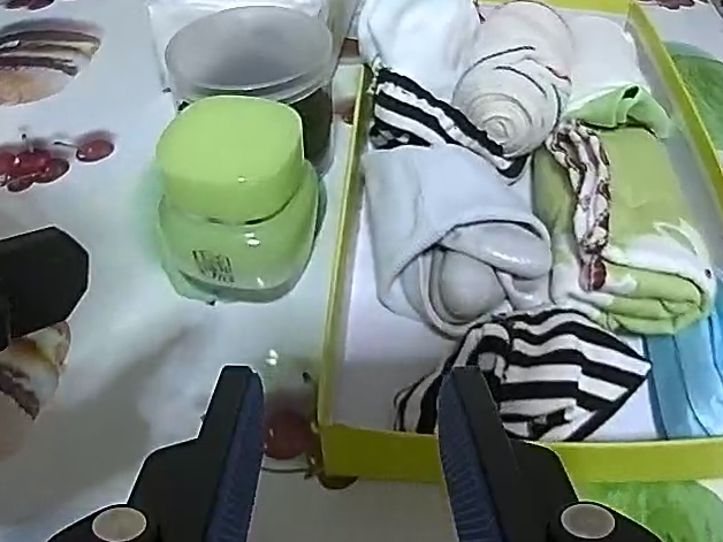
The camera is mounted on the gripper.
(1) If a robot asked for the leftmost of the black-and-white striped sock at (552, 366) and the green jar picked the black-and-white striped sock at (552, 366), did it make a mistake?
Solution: yes
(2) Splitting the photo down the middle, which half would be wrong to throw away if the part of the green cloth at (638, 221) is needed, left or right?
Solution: right
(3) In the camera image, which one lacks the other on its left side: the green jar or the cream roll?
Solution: the green jar
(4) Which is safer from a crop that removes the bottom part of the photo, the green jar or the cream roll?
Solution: the cream roll
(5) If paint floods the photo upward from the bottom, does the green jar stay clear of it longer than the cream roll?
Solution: no
